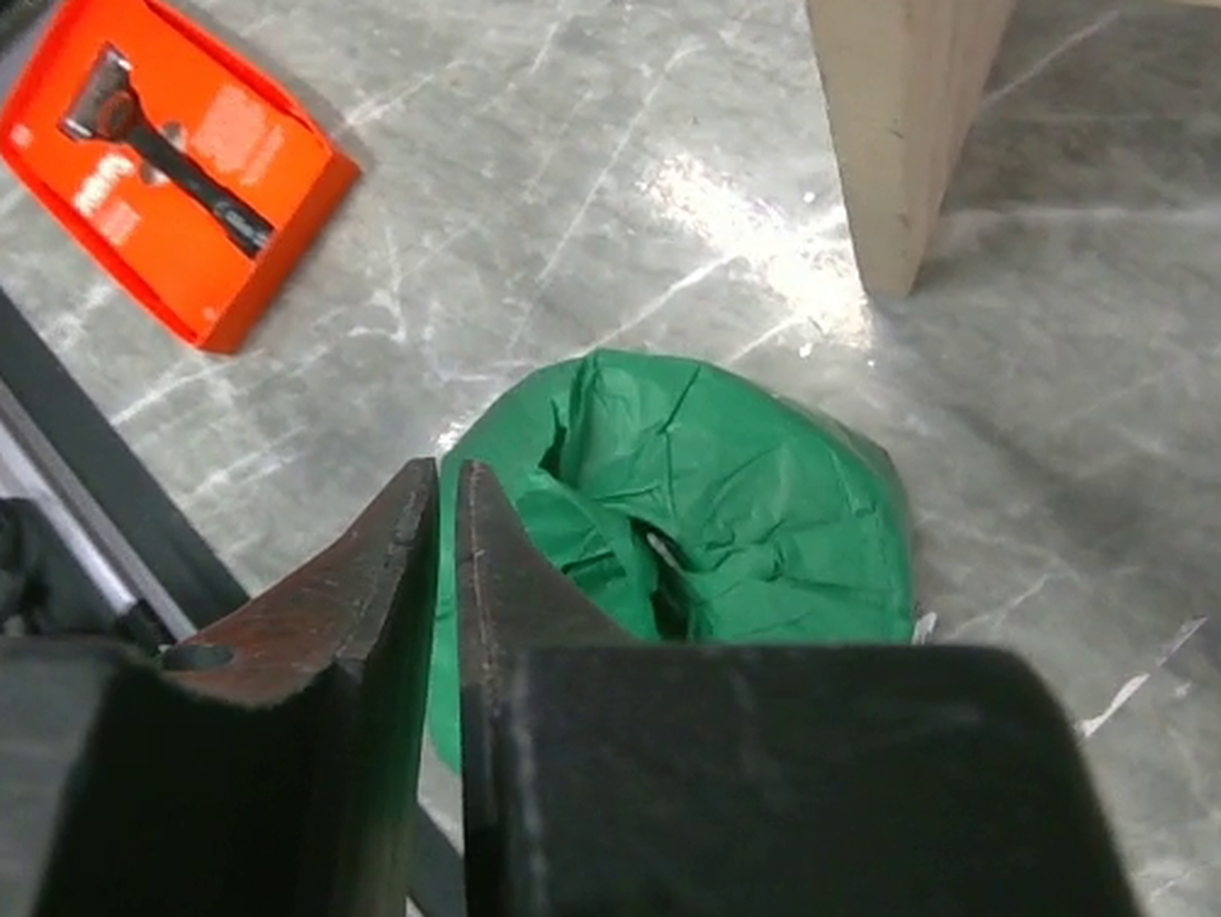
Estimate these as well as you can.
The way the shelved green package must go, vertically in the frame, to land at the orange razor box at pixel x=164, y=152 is up.
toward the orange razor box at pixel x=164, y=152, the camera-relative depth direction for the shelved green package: farther
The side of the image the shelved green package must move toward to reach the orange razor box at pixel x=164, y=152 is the left.
